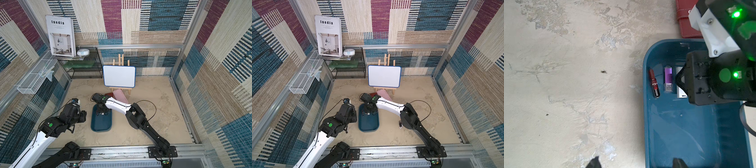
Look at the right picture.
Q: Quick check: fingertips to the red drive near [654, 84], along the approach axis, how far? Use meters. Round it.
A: The red drive near [654, 84]: 0.20 meters.
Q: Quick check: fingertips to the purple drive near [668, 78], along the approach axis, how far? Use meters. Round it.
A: The purple drive near [668, 78]: 0.22 meters.
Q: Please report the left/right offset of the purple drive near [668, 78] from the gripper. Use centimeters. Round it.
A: For the purple drive near [668, 78]: 6 centimeters right.
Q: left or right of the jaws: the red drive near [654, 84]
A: Should be right.
